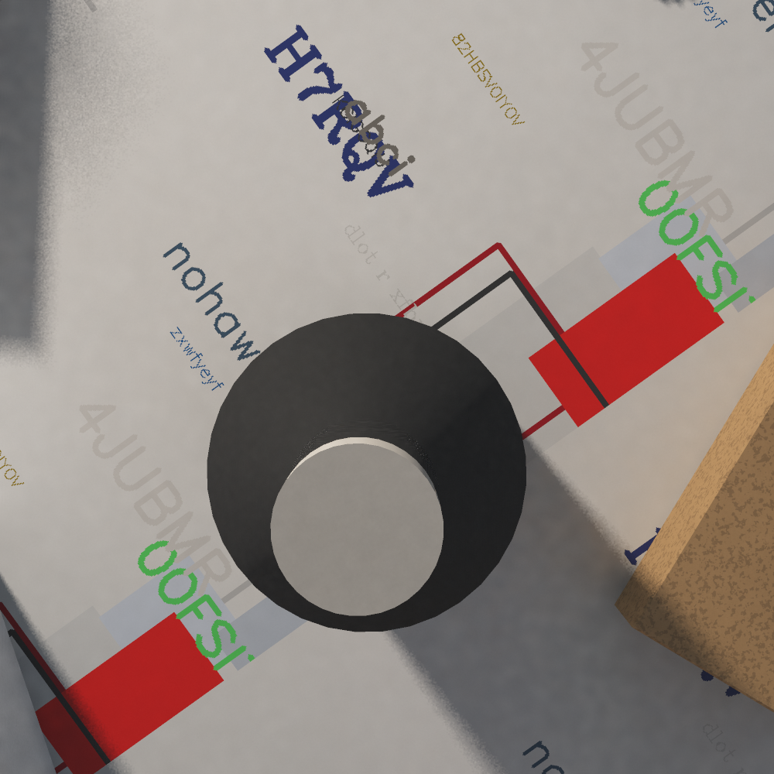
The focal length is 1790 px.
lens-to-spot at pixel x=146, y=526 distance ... 24 inches
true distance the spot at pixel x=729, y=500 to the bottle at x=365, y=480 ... 11 inches
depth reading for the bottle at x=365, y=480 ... 12 inches
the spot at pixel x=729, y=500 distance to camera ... 22 inches
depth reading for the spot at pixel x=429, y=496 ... 12 inches
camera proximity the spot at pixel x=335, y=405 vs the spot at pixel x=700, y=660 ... the spot at pixel x=335, y=405
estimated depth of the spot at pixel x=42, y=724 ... 24 inches
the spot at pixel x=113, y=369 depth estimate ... 24 inches
